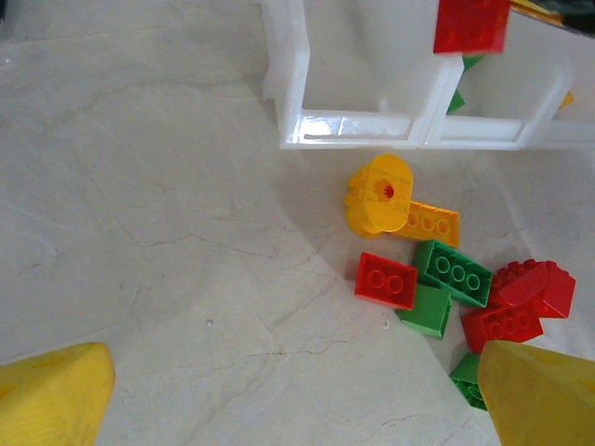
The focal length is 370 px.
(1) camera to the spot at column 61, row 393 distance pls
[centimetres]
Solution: 7.4 centimetres
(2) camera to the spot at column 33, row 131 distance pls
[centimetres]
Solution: 23.4 centimetres
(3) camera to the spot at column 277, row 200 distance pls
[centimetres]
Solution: 28.0 centimetres
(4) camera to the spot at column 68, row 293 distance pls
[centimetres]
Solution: 22.1 centimetres
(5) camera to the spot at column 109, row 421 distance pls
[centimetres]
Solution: 21.3 centimetres
